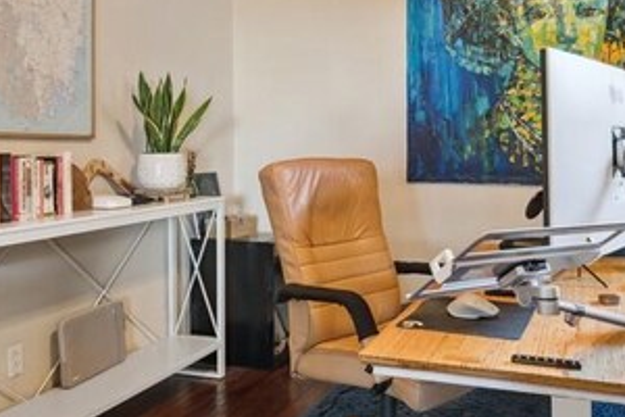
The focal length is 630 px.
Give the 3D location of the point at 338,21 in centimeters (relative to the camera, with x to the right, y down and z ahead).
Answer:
(15, -105, 346)

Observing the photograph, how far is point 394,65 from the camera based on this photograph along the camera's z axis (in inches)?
131

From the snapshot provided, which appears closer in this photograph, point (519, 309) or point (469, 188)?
point (519, 309)

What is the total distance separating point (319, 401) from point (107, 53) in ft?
5.96

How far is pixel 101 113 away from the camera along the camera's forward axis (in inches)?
113

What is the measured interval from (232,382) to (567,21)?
94.4 inches

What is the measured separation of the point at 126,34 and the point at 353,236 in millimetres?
1510

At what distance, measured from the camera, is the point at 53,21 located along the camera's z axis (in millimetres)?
2596

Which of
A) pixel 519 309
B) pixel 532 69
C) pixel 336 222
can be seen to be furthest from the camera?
pixel 532 69

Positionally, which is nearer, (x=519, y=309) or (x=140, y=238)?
(x=519, y=309)

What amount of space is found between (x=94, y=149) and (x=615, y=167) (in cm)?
226

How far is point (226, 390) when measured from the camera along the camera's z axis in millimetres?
3067

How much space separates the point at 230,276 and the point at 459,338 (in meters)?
2.08

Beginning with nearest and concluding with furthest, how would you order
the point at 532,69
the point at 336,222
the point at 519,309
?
the point at 519,309, the point at 336,222, the point at 532,69

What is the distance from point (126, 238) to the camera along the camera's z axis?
121 inches

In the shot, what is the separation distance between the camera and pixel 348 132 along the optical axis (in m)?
3.50

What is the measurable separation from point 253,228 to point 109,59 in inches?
46.0

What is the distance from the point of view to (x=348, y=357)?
2.00 meters

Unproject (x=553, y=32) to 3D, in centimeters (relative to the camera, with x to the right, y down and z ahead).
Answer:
(120, -88, 297)

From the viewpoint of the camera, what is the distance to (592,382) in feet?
3.54

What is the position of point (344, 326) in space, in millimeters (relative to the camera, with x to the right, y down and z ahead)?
(120, 397, 2216)

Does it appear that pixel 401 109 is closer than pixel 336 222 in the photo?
No

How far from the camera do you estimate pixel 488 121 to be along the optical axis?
3.14 metres
